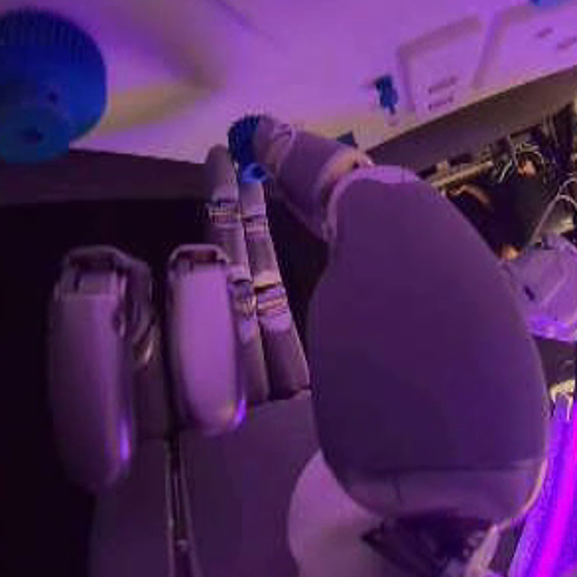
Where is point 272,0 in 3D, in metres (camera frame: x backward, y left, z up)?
(-0.077, 0.008, 0.086)

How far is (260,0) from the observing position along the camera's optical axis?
76 mm

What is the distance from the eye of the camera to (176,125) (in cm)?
14.3

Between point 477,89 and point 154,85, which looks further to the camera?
point 477,89

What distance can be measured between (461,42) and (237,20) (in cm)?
13.4

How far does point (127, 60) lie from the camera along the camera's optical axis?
82 mm

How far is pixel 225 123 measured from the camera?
0.161m

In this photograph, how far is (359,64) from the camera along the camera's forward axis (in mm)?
133

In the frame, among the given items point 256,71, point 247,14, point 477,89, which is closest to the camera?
point 247,14

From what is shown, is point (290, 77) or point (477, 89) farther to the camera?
point (477, 89)

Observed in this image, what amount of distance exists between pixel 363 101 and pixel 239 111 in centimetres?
10.0

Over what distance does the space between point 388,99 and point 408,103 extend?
6.4 cm

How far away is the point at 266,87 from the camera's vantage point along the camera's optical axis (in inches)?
5.34

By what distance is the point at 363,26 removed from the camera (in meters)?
0.100

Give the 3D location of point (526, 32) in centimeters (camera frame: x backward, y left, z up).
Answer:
(-9.7, -16.1, 13.5)

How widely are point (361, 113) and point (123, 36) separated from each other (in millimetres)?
190

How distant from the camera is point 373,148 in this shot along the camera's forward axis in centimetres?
31.7

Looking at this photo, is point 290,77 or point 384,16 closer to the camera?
point 384,16

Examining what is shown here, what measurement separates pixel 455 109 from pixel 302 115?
0.679 feet

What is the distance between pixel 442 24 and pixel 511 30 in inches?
2.37

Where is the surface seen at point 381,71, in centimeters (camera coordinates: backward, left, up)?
(-14.5, -6.0, 11.4)

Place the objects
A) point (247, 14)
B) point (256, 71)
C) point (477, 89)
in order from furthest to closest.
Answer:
point (477, 89) → point (256, 71) → point (247, 14)

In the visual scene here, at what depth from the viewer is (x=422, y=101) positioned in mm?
185
